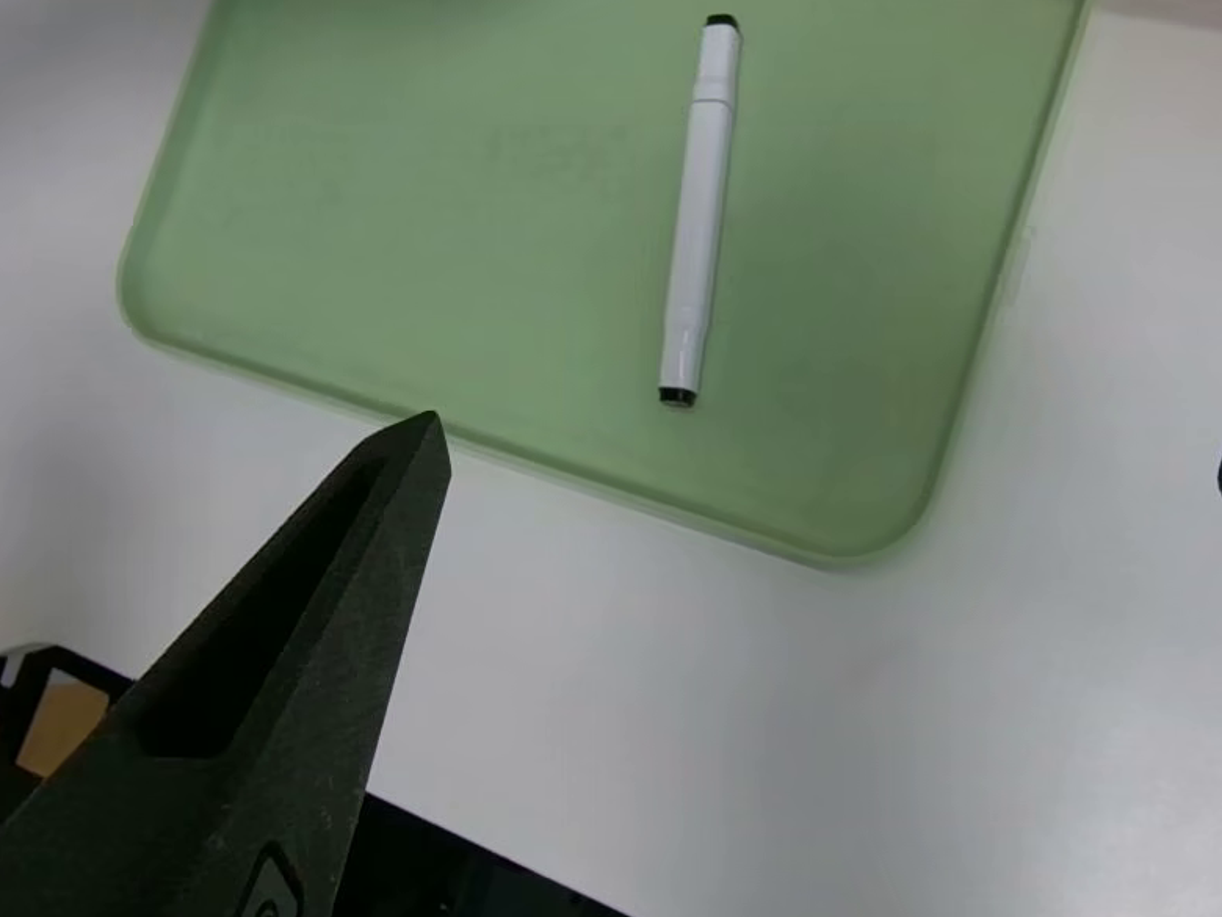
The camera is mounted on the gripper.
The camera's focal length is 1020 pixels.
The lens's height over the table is 362 mm.
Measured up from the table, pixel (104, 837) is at 306 mm.
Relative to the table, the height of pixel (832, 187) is 0 mm.
